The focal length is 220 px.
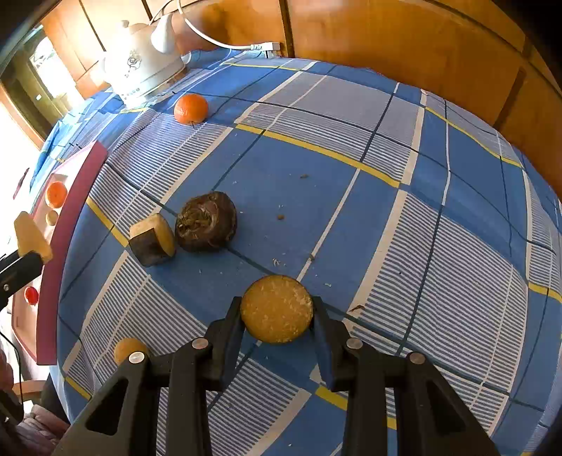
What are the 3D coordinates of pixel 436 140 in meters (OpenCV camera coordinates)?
(0.165, -0.108, 0.159)

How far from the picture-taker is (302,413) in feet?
0.32

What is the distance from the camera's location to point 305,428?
0.09 metres

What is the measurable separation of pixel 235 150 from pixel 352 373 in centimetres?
18.6

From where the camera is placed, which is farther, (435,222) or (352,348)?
(435,222)

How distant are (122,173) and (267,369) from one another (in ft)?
0.79

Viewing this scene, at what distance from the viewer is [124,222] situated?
0.17 meters

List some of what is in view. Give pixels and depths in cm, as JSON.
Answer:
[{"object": "round yellow slice", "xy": [276, 309], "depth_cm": 10.0}]

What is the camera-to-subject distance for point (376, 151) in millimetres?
160

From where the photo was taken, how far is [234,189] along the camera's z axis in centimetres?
16.4

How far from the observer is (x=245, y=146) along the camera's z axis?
181 mm

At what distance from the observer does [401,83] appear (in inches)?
7.99

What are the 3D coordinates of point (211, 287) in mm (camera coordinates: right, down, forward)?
(-42, 28, 135)

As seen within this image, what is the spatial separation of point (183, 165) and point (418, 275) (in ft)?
0.71

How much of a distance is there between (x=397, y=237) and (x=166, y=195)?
0.616ft

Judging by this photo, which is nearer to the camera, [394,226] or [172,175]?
[394,226]

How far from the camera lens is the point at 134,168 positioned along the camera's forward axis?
0.19m

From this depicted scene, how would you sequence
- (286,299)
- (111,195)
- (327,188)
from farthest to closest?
(111,195)
(327,188)
(286,299)
